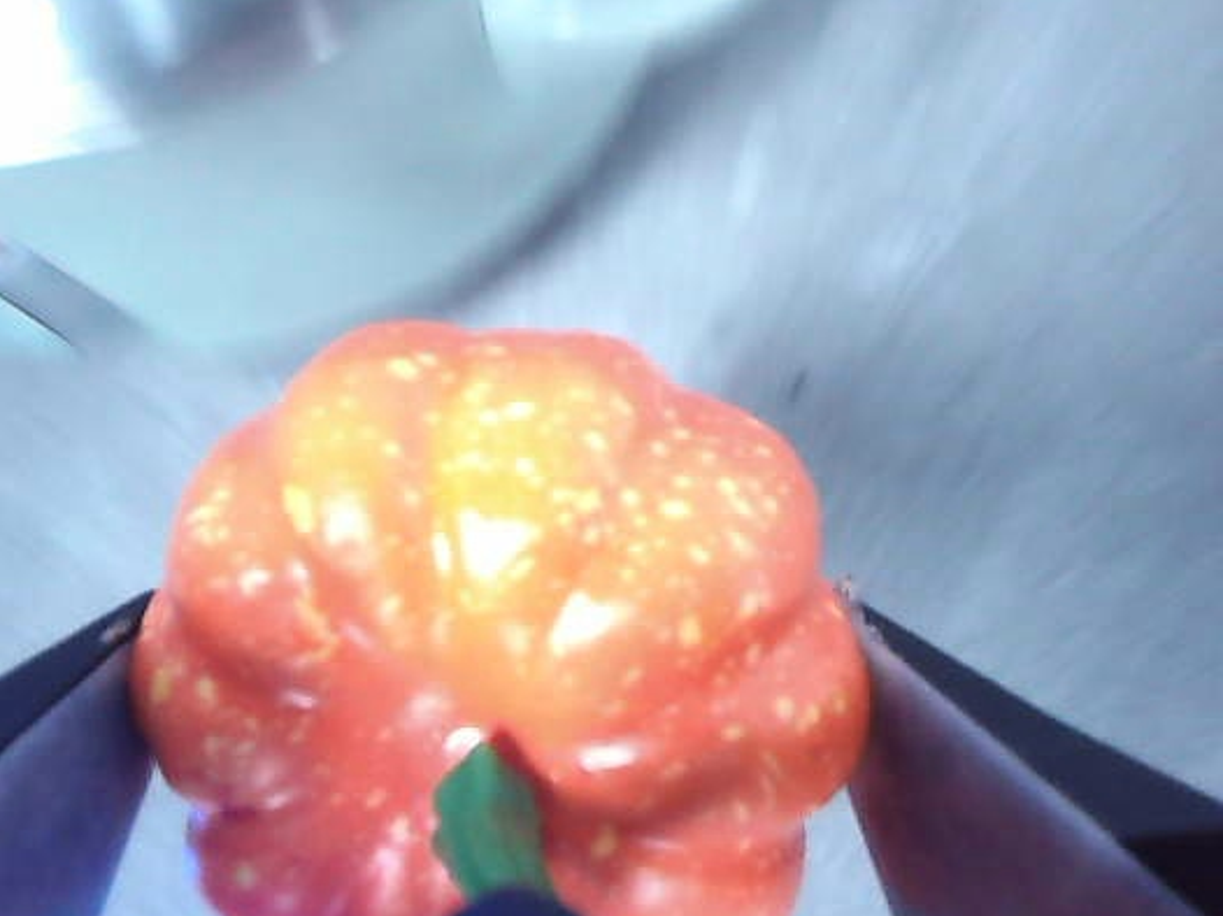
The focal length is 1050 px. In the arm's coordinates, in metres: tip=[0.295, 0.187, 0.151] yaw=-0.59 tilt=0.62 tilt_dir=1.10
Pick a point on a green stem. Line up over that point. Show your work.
Green stem: at (487, 840)
Where the gripper would land: (496, 619)
Error right in the image ~ 0.003 m
Error up in the image ~ -0.019 m
Image right, in the arm's axes = (cos(yaw), sin(yaw)) = (cos(-0.59), sin(-0.59)) = (0.831, -0.556)
Image up, in the arm's axes = (-sin(yaw), cos(yaw)) = (0.556, 0.831)
Move = error right * image right + error up * image up = 0.003 * (0.831, -0.556) + (-0.019) * (0.556, 0.831) = (-0.008, -0.017) m
Goal = tip + move = (0.295, 0.187) + (-0.008, -0.017) = (0.287, 0.170) m
Length of the move = sqrt((-0.008)**2 + (-0.017)**2) = 0.019 m
Lined up to begin with (within 0.02 m)? 0.019 < 0.02, so yes
